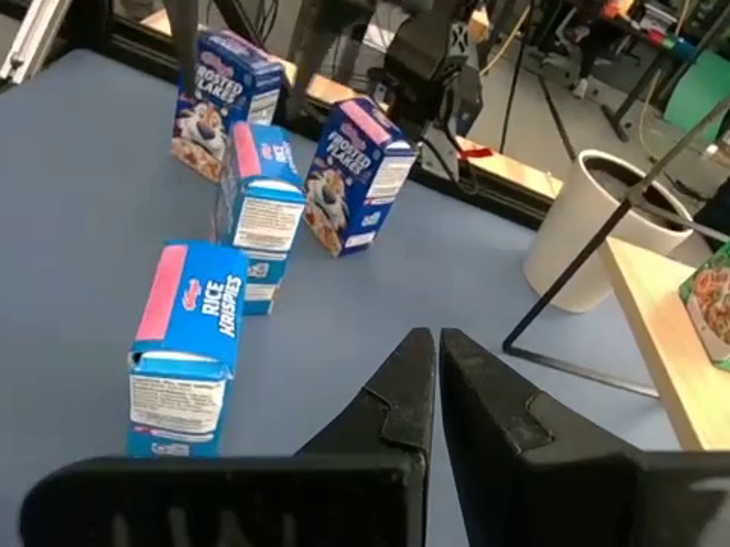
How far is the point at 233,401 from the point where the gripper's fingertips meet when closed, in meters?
0.25

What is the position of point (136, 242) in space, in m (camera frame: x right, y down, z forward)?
(-0.176, -0.024, 0.394)

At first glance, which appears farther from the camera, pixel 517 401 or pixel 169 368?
pixel 169 368

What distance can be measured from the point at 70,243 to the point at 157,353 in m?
0.23

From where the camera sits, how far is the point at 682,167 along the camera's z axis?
3922 mm

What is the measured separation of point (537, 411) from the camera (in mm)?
67

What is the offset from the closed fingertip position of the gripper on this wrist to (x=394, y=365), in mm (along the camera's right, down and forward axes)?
(-13, -2, -23)

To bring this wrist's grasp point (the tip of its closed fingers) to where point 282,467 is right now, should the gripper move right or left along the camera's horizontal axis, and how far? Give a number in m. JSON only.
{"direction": "left", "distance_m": 0.024}

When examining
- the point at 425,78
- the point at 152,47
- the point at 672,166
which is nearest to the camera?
the point at 425,78

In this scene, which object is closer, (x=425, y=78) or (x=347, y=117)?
(x=347, y=117)

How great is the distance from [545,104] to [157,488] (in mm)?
4510

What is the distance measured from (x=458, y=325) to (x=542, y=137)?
10.983 ft

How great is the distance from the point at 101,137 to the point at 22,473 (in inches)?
12.47

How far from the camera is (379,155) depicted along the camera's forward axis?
15.65 inches

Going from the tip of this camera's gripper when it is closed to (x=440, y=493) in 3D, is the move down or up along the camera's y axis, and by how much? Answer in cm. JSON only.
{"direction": "down", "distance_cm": 12.9}

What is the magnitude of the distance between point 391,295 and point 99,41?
0.44 m

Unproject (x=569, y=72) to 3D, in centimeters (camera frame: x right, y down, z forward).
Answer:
(176.5, -173.6, 413.7)

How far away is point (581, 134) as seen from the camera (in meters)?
3.67

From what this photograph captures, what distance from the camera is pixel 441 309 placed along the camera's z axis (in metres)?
0.46

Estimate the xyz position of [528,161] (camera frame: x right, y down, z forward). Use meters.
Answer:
(1.018, -0.694, 3.015)

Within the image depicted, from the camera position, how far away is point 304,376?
36.0cm

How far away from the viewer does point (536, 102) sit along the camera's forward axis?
3983 mm

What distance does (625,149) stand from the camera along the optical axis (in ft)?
12.43

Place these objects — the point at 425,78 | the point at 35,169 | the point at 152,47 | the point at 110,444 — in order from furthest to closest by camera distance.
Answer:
the point at 152,47
the point at 425,78
the point at 35,169
the point at 110,444

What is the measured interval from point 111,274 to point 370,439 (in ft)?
1.16

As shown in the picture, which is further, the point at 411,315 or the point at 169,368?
the point at 411,315

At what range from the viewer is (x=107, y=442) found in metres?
0.28
